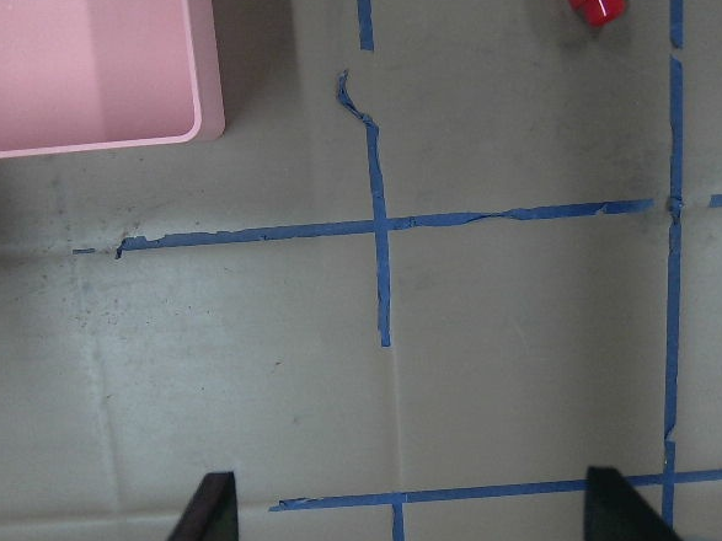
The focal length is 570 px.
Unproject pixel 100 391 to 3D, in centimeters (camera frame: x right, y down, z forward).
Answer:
(-22.2, 10.3, 48.8)

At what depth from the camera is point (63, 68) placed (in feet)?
1.451

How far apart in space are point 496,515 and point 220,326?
294 millimetres

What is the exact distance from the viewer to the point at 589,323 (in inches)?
18.77

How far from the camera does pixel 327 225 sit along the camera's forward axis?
464 millimetres

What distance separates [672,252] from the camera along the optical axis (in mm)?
467

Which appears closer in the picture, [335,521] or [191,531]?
[191,531]

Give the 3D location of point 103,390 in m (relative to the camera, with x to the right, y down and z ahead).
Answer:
(-0.219, 0.102, 0.488)

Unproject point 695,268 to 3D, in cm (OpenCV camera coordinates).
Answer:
(27.6, -0.2, 46.9)

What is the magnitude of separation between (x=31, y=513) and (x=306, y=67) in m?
0.455

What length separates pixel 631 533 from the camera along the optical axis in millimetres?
118

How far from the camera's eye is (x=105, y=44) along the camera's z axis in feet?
1.442

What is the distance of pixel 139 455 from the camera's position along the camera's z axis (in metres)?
0.497

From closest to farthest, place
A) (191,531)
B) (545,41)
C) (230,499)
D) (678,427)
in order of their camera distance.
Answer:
(191,531), (230,499), (545,41), (678,427)

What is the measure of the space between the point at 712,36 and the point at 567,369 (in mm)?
286

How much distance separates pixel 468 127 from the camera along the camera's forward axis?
1.482 feet

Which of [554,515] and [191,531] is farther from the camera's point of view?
[554,515]

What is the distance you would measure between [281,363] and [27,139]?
0.879 ft

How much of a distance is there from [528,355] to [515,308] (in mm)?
43

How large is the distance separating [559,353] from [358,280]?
7.09 inches

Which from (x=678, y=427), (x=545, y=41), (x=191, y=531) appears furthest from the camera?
(x=678, y=427)

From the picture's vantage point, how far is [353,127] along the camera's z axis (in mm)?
452

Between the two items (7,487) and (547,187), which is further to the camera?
(7,487)
